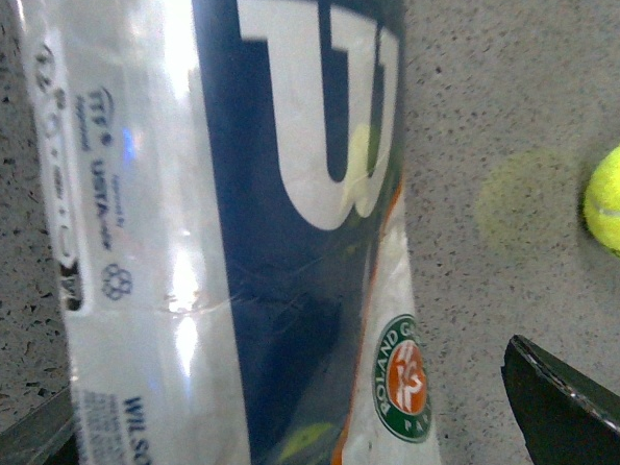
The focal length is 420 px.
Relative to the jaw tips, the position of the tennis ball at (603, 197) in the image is higher.
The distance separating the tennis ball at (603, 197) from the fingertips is 17.3 centimetres.
